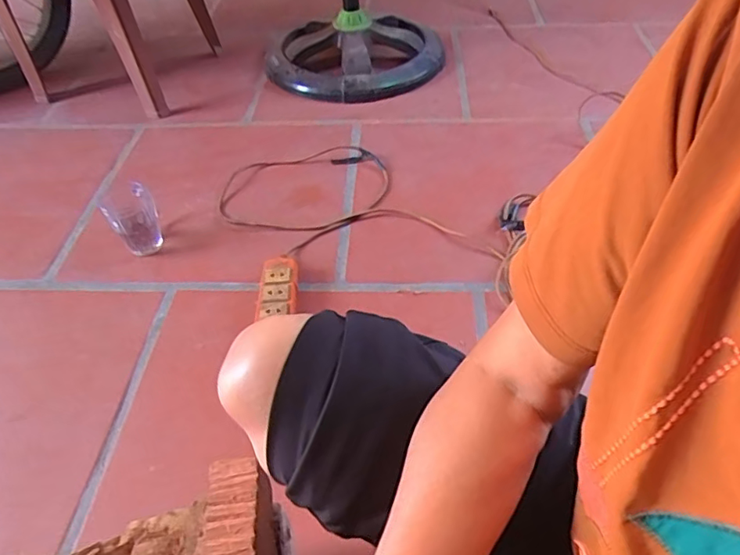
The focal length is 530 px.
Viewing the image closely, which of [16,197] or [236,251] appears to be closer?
[236,251]

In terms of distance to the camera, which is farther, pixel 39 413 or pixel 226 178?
pixel 226 178

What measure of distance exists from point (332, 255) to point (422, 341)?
54.4 cm

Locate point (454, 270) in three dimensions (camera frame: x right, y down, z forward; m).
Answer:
(0.143, -0.011, 0.907)

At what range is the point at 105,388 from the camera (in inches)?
31.73

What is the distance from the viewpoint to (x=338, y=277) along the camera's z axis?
92.8cm

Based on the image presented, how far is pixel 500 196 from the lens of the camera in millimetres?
1036

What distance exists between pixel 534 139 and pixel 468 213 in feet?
0.94

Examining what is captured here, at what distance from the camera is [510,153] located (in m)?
1.15

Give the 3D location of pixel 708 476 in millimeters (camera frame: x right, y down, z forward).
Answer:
(155, 91, 245)

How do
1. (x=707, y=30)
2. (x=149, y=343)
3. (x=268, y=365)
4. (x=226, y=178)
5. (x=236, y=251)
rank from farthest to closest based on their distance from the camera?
(x=226, y=178) > (x=236, y=251) > (x=149, y=343) > (x=268, y=365) > (x=707, y=30)

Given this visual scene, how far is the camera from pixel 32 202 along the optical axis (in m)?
1.14

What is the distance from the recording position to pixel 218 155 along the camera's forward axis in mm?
1181

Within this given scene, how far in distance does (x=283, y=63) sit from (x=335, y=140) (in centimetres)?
31.3

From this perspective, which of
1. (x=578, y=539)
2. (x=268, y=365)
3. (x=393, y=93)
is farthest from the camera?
(x=393, y=93)

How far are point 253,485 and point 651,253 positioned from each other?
1.189ft

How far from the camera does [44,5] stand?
1530 mm

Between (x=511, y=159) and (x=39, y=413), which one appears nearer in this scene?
(x=39, y=413)

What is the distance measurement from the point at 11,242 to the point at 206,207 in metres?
0.41

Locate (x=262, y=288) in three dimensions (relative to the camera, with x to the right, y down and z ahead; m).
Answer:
(-0.172, 0.017, 0.855)

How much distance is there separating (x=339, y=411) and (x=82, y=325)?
2.244 feet

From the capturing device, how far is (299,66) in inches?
53.82

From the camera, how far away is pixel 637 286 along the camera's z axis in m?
0.24
